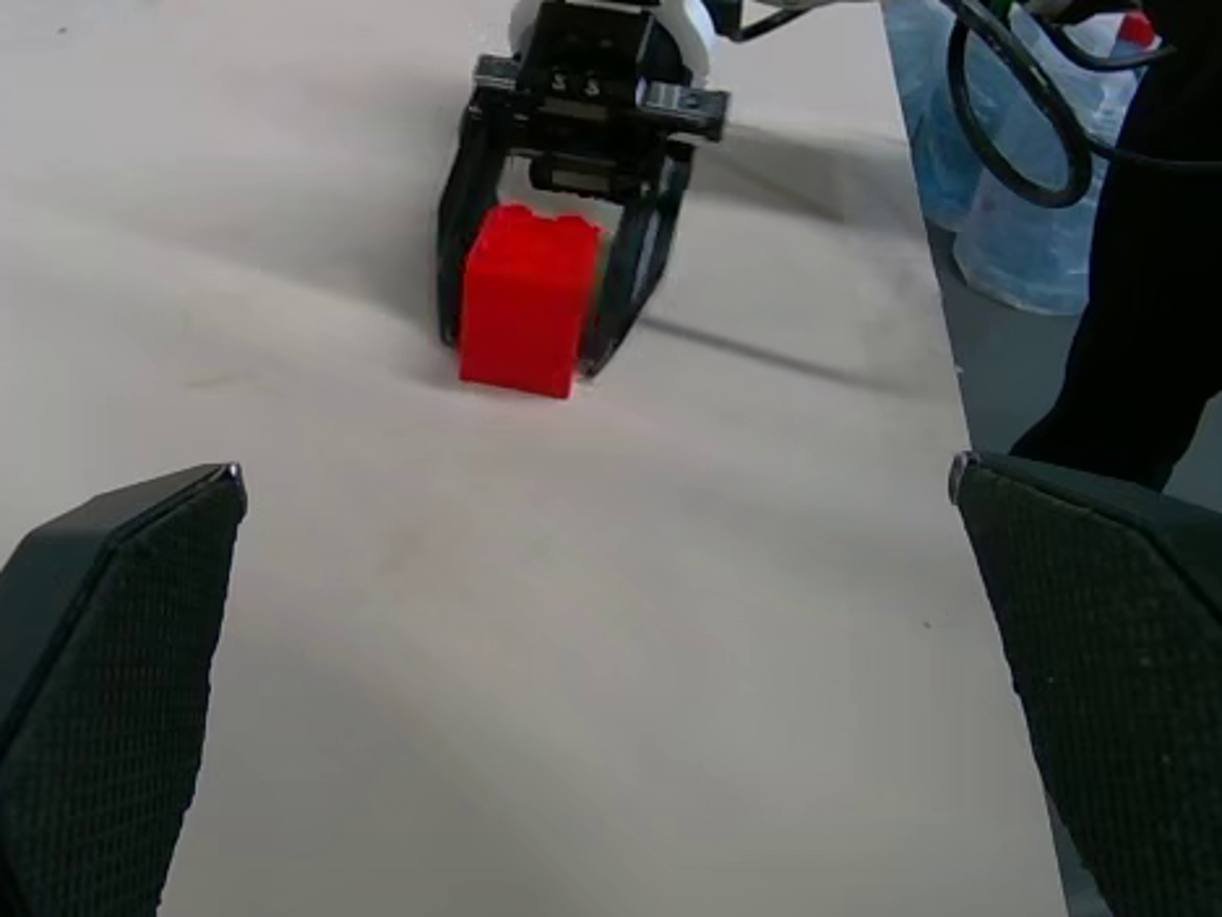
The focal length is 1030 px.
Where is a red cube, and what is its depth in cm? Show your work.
Position in the image: (527, 306)
Opposite edges: (510, 390), (542, 213)
Span in the image = √((542 - 510)² + (390 - 213)²) = 180 px
True span ≈ 4.8 cm
Distance from the camera = focal length · true span / span in the image = 1030 · 4.8 / 180 = 27.5 cm
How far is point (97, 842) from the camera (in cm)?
6.8
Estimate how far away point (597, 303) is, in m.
0.290
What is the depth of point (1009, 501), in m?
0.091
